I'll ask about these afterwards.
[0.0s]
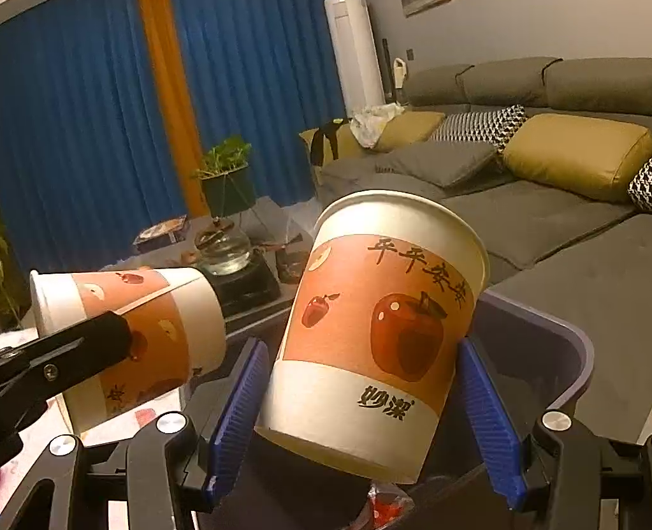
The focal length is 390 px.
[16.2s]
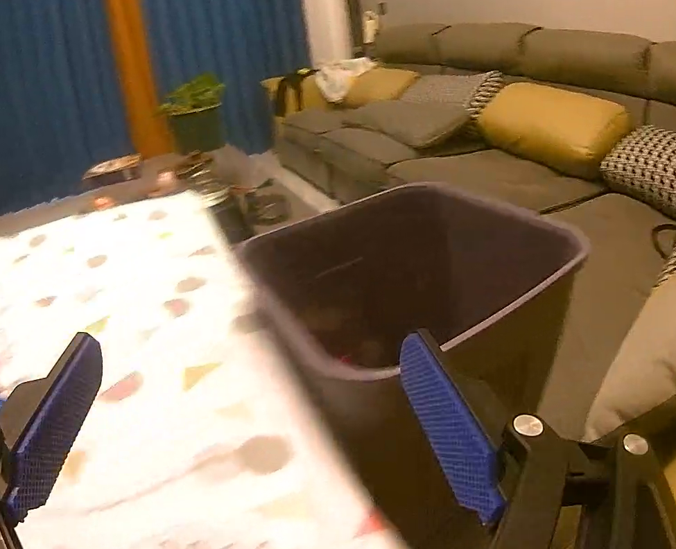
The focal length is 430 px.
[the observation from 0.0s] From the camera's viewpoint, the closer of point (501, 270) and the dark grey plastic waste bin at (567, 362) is the dark grey plastic waste bin at (567, 362).
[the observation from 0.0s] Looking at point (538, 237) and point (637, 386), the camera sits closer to point (637, 386).
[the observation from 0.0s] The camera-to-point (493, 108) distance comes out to 187.2 centimeters.
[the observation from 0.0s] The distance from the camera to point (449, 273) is 11.5 centimeters.
